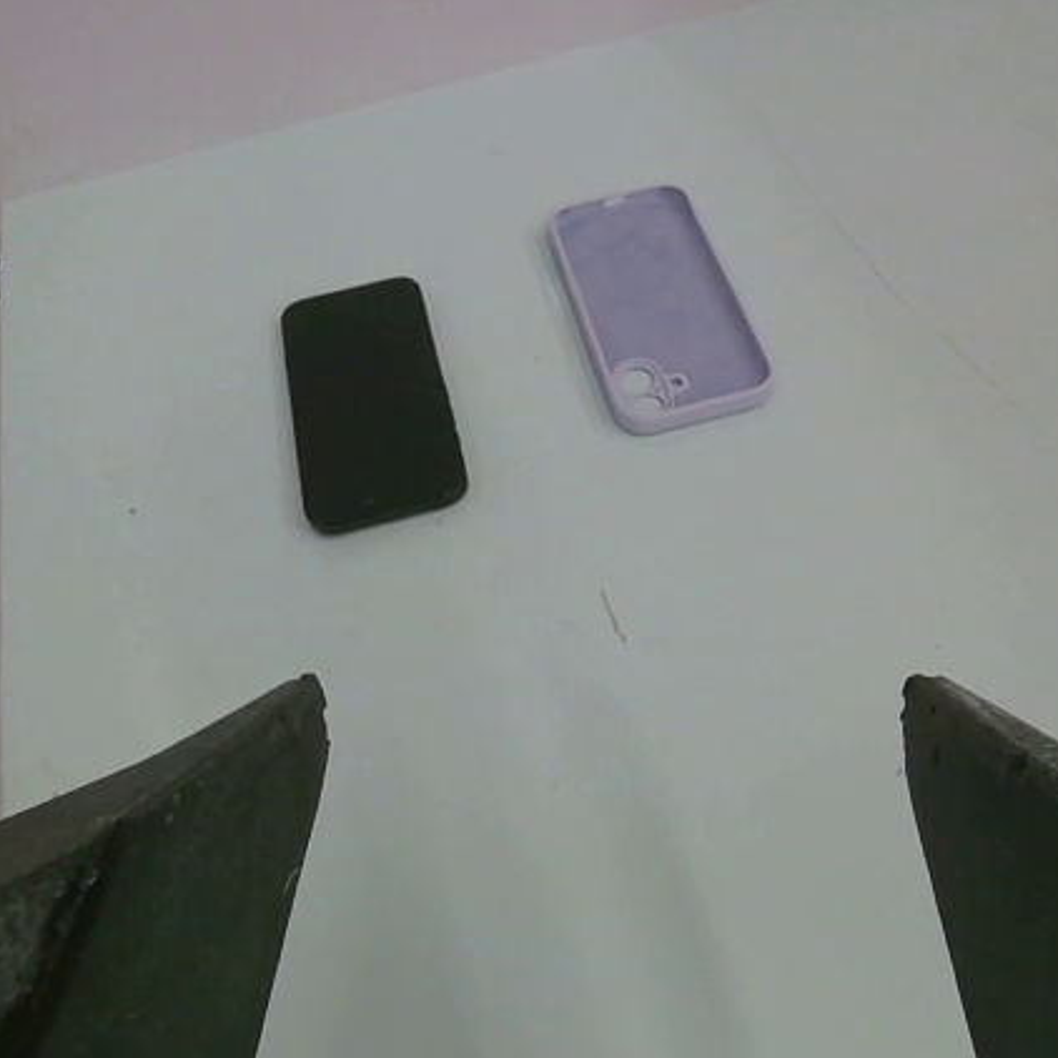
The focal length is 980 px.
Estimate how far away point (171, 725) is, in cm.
38.0
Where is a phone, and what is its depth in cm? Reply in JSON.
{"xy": [369, 402], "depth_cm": 45.1}
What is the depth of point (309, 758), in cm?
14.3
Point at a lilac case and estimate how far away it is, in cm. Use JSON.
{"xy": [658, 309], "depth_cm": 47.4}
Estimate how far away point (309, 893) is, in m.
0.342
